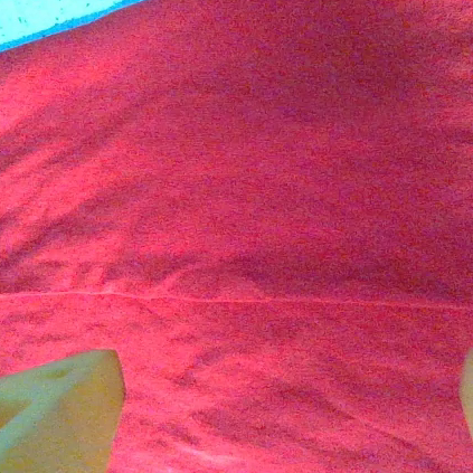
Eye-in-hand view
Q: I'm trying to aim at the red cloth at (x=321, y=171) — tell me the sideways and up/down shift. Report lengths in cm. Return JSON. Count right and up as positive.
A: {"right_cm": 1.1, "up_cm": 1.7}
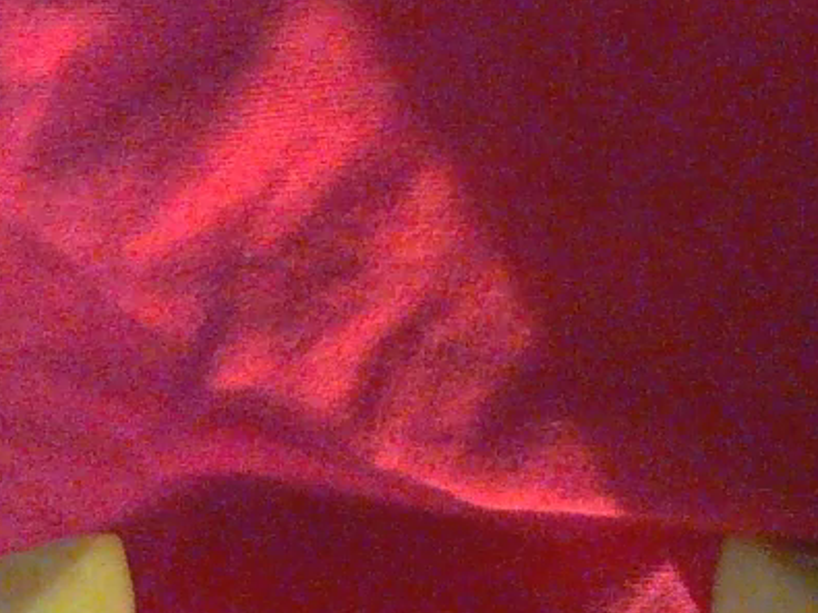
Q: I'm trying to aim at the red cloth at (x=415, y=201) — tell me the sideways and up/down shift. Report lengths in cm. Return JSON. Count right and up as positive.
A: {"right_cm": -0.1, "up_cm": 3.6}
